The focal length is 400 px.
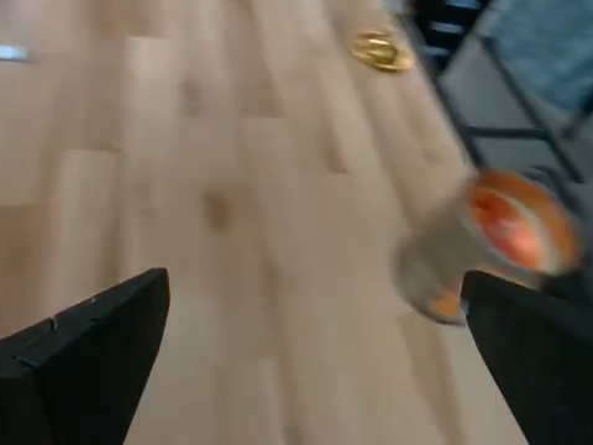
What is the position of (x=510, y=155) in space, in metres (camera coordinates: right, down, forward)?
(0.963, -0.303, 1.831)

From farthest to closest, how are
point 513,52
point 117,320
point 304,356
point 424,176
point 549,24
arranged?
point 513,52 → point 549,24 → point 424,176 → point 304,356 → point 117,320

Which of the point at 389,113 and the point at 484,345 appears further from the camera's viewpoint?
the point at 389,113

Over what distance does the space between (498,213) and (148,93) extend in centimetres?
29.3

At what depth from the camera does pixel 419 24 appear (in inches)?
25.88

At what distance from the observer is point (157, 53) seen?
374mm

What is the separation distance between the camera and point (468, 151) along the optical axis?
16.29 inches

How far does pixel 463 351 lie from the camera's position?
0.29m

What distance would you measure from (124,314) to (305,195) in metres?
0.25

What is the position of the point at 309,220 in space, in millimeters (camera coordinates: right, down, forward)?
(10, -1, 316)

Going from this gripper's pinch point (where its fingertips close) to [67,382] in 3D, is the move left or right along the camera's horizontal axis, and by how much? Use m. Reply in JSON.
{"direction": "left", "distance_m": 0.043}

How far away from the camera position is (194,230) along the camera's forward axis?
11.20 inches

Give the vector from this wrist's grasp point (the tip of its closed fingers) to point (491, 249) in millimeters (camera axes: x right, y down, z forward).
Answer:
(103, -5, 118)

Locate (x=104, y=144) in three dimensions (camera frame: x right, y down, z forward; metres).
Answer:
(-0.149, -0.061, 0.304)

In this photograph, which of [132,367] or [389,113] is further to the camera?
[389,113]

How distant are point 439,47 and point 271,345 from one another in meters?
0.64

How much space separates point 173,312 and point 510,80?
242.9 centimetres

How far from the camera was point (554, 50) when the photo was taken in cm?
207.6

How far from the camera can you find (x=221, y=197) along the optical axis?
1.003 ft

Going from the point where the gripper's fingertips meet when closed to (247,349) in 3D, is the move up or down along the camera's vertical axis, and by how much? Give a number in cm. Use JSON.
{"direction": "down", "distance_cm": 6.0}

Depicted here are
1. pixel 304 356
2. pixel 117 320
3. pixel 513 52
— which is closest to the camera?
pixel 117 320

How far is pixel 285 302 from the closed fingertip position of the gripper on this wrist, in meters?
0.17

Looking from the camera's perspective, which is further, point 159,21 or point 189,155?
point 159,21

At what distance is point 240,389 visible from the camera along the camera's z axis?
0.774 ft

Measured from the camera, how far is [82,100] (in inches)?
12.62

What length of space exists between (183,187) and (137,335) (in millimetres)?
226

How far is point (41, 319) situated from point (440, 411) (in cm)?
25.5
